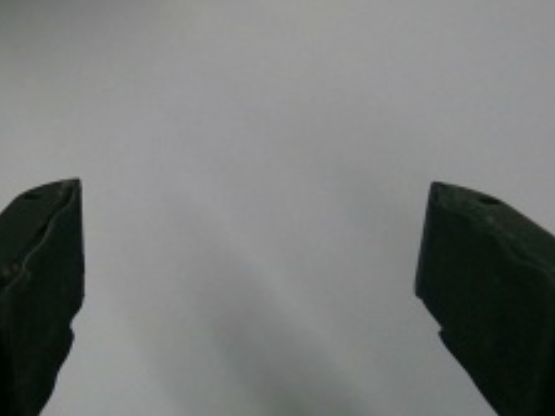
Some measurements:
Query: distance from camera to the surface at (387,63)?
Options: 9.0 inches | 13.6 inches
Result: 9.0 inches
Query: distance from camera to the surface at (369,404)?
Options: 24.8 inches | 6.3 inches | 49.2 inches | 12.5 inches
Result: 6.3 inches
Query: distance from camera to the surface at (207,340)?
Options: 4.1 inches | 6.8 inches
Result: 6.8 inches
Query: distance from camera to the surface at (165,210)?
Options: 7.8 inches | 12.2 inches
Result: 7.8 inches
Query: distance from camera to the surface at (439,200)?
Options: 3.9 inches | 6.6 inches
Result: 3.9 inches
